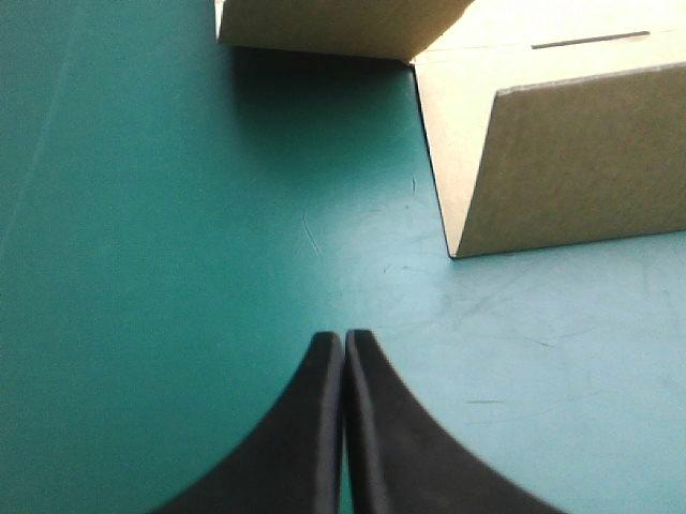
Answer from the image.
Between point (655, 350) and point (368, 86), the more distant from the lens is point (368, 86).
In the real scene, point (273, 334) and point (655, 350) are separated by 15.2 cm, point to point.
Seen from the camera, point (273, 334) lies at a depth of 21.9 cm.
